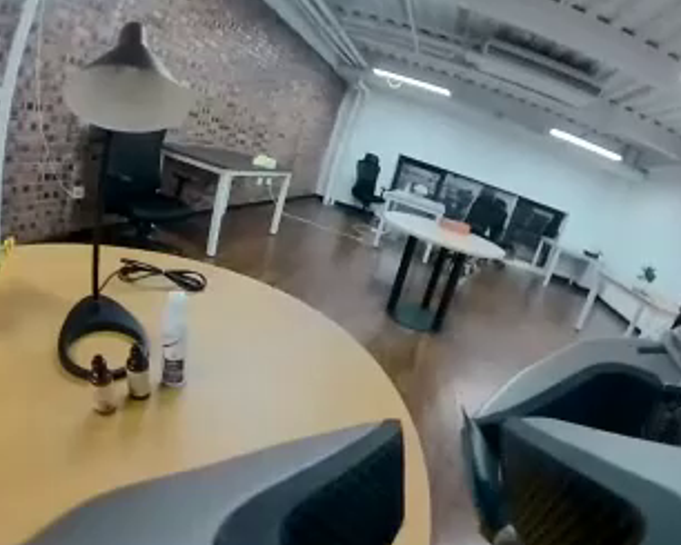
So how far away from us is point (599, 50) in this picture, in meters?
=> The depth is 1.897 meters.
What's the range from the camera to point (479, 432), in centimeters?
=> The camera is 12.3 centimeters from point (479, 432).
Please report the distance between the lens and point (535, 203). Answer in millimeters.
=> Roughly 4929 millimeters from the viewpoint.
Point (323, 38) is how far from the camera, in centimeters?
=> I'd estimate 426.9 centimeters.
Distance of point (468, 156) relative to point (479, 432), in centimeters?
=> About 580.4 centimeters apart.
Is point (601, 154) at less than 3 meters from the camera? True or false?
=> False.
